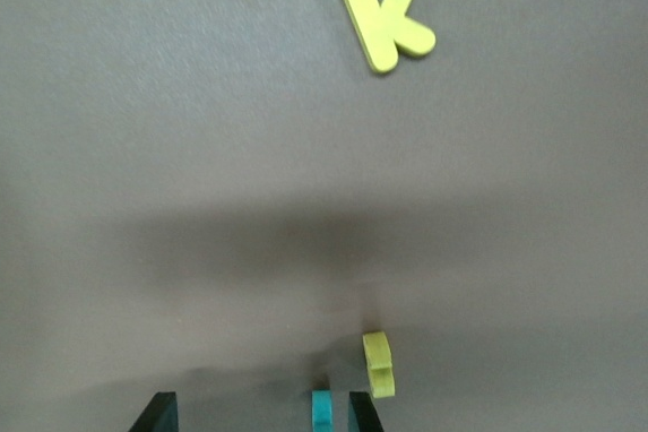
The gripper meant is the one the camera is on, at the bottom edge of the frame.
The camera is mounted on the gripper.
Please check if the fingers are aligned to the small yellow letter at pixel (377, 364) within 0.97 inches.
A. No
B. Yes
A.
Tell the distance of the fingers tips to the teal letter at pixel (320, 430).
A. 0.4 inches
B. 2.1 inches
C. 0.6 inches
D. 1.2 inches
D.
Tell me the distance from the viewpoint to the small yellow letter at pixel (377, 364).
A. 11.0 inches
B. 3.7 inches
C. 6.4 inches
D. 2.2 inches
C.
